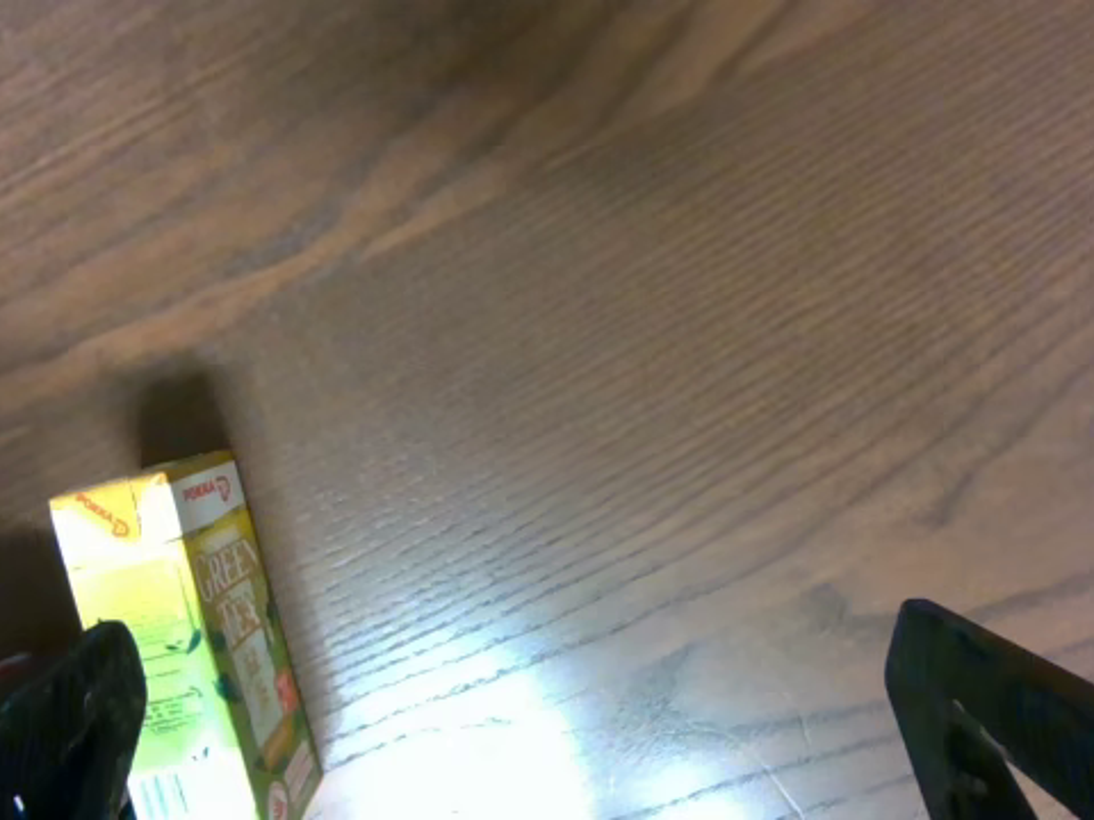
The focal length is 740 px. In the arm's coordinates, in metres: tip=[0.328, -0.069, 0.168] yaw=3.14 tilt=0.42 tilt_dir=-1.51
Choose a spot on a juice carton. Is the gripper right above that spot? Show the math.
Juice carton: pixel (153, 531)
Going straight down, the gripper lands at: (513, 497)
Error right in the picture ≈ -0.107 m
Error up in the picture ≈ -0.005 m
Picture right, in the arm's axes = (cos(yaw), sin(yaw)) = (cos(3.14), sin(3.14)) = (-1.000, 0.002)
Picture up, in the arm's axes = (-sin(yaw), cos(yaw)) = (-0.002, -1.000)
Move = error right × picture right + error up × picture up = -0.107 × (-1.000, 0.002) + (-0.005) × (-0.002, -1.000) = (0.107, 0.005) m
Target = tip + move = (0.328, -0.069) + (0.107, 0.005) = (0.435, -0.064) m
Distance to move = √(0.107² + 0.005²) = 0.107 m
Lined up (within 0.02 m)? 0.107 ≥ 0.02, so no
